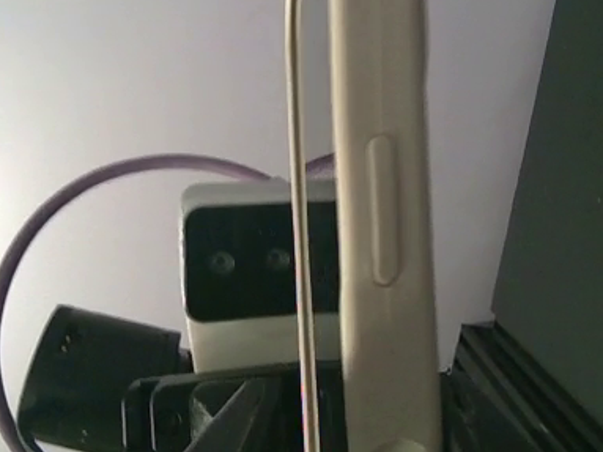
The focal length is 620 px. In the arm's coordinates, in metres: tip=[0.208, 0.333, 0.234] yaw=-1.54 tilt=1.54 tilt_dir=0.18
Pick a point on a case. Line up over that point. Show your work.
Case: at (384, 270)
Where the gripper would land: right of the image
Gap right in the image ≈ 0.039 m (as if seen from straight overhead; perspective puts the point's pixel left of the landing spot)
Gap up in the image ≈ -0.012 m
Image right, in the arm's axes = (cos(yaw), sin(yaw)) = (cos(-1.54), sin(-1.54)) = (0.031, -1.000)
Image up, in the arm's axes = (-sin(yaw), cos(yaw)) = (1.000, 0.031)
Move = gap right * image right + gap up * image up = 0.039 * (0.031, -1.000) + (-0.012) * (1.000, 0.031) = (-0.011, -0.039) m
New position = tip + move = (0.208, 0.333) + (-0.011, -0.039) = (0.197, 0.294) m
Distance to move = sqrt((-0.011)^2 + (-0.039)^2) = 0.041 m
Lined up to begin with (within 0.02 m)? 0.041 >= 0.02, so no
